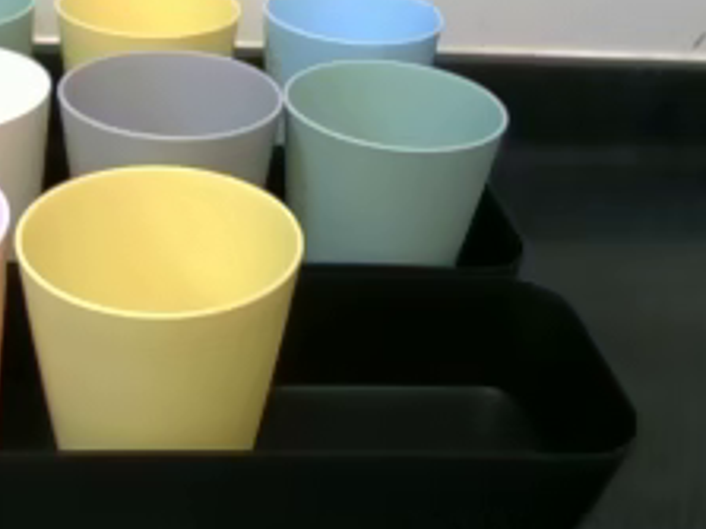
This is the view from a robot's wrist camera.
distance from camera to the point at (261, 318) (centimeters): 26
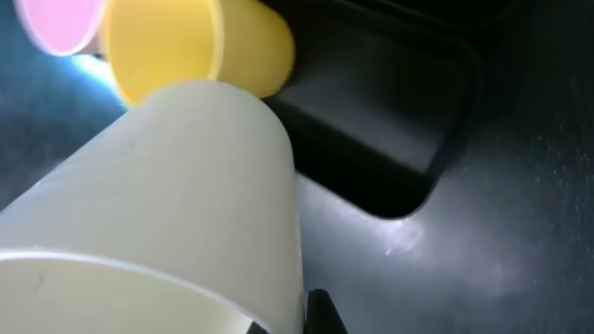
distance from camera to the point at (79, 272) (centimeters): 10
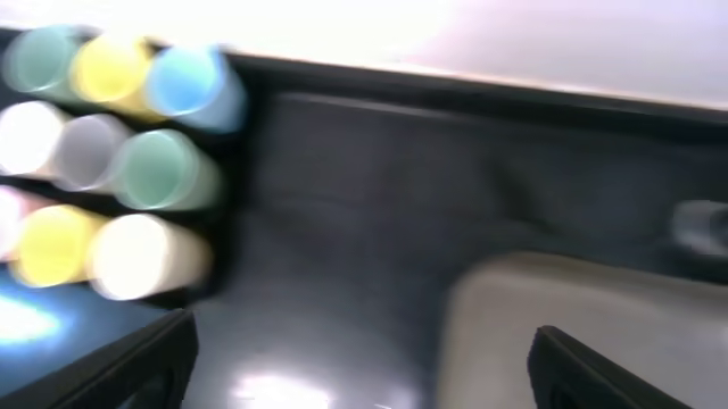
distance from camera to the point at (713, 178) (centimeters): 36
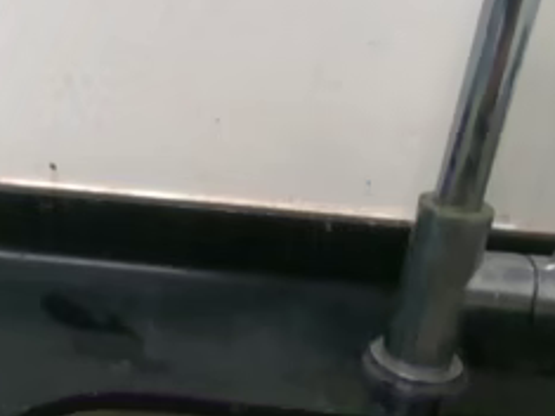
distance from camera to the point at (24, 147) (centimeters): 49
